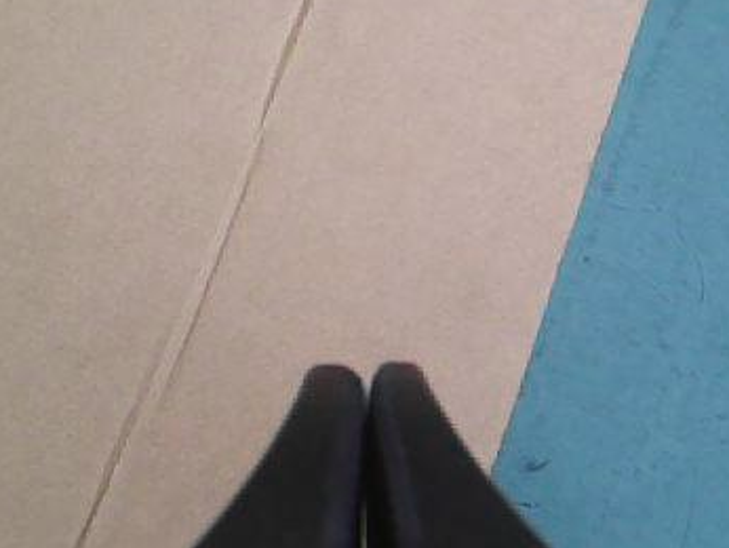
how far away is the spot at 344,462 from the camera in this shot
(in meters) Answer: 0.097
Which object has the greater depth, the spot at 454,519 or the spot at 274,152? Answer: spot at 274,152
Would you say the spot at 382,477 lies more than 0.2 m from where the camera is? (yes/no) Answer: no
